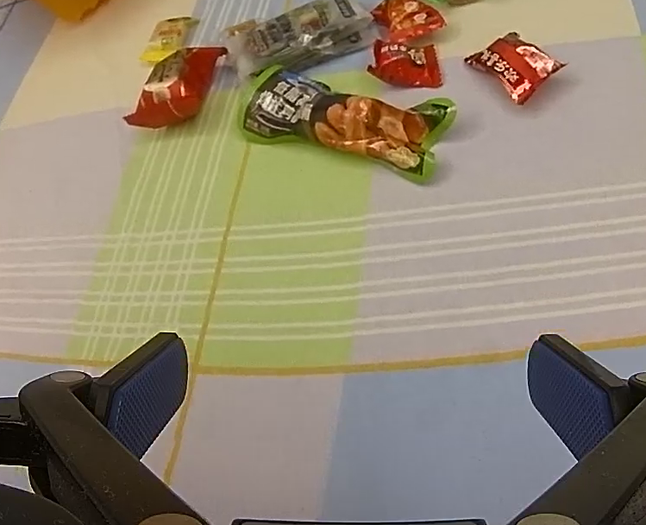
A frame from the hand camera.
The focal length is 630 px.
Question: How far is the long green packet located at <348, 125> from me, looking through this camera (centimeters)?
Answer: Estimated at 30.2 cm.

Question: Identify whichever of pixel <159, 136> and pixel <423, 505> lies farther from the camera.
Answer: Pixel <159, 136> lies farther out.

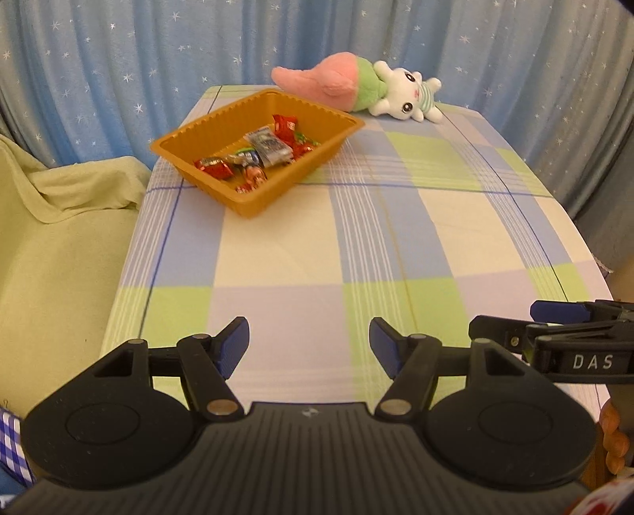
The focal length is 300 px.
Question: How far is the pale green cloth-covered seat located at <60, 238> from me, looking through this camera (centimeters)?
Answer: Estimated at 73.6 cm.

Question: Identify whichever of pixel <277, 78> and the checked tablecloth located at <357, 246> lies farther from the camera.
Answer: Pixel <277, 78> lies farther out.

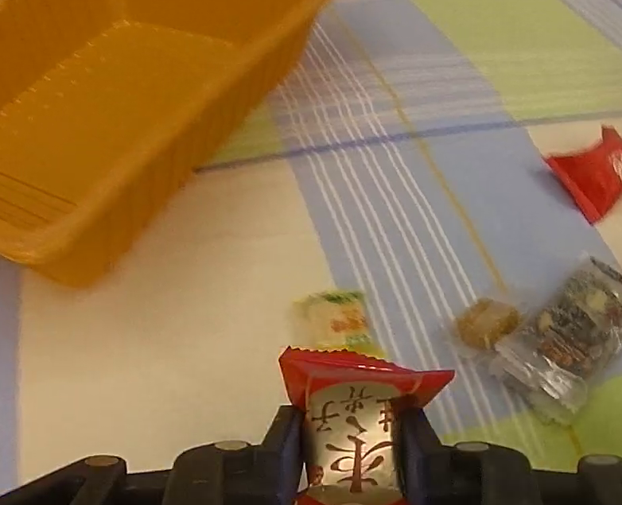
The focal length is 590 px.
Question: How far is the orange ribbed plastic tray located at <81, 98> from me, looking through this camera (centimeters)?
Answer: Estimated at 35.0 cm.

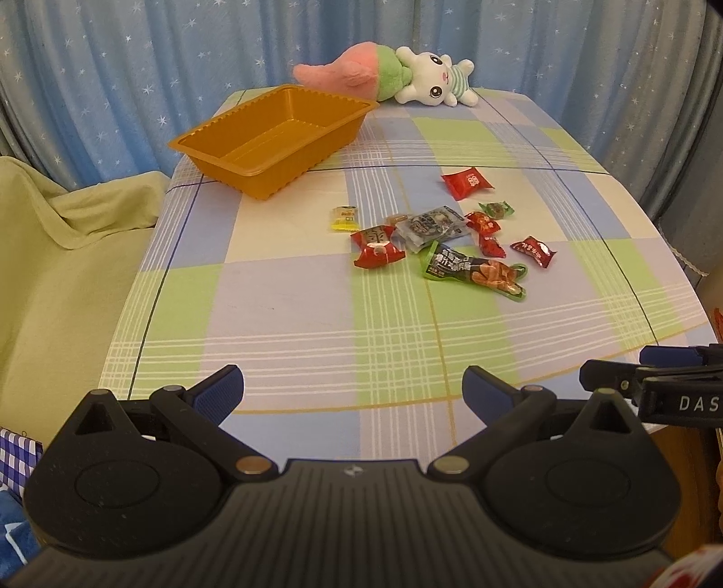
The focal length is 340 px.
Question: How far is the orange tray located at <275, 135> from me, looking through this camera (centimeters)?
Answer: Estimated at 53.9 cm.

